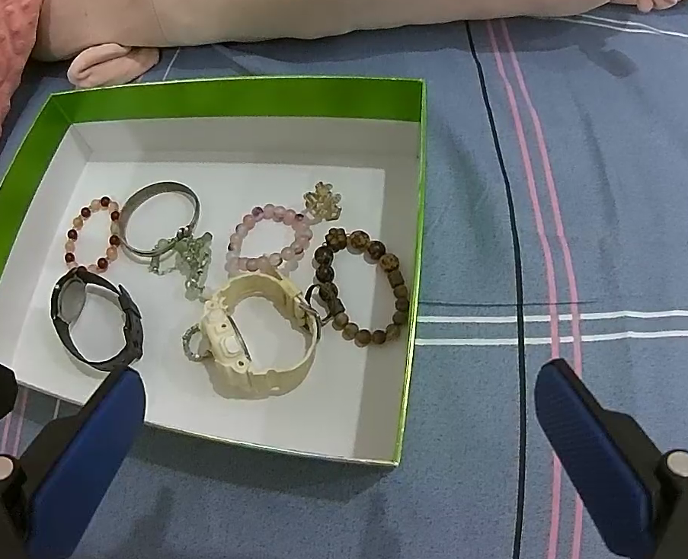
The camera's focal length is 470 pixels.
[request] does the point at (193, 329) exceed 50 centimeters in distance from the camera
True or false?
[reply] false
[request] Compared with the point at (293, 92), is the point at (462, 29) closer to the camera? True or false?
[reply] false
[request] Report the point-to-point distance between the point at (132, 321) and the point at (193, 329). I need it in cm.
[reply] 3.9 centimeters
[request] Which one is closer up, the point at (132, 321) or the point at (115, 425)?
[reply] the point at (115, 425)
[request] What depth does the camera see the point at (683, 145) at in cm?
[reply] 29.4 centimeters
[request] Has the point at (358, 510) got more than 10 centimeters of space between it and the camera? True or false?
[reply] true
